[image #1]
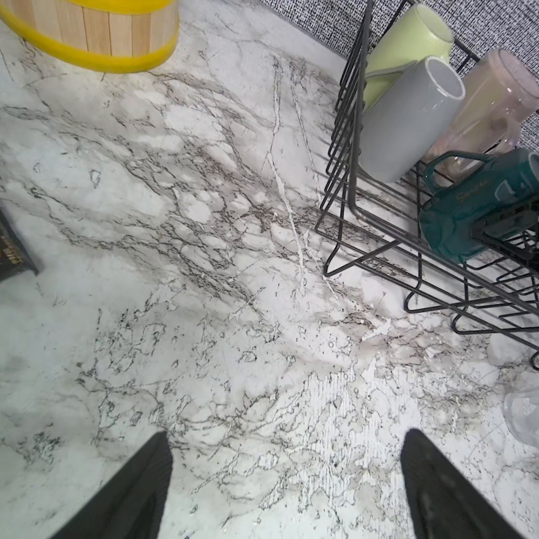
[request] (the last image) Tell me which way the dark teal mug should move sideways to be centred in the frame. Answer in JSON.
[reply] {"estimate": "left"}
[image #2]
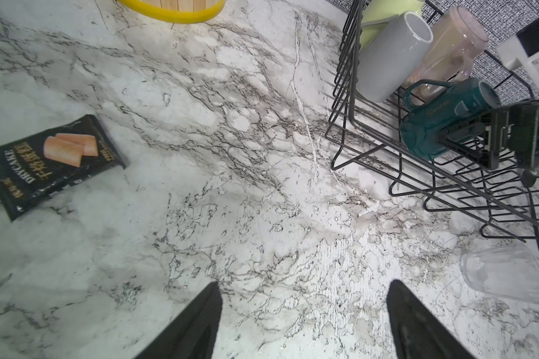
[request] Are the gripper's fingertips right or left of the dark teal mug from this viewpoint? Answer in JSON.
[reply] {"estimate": "left"}
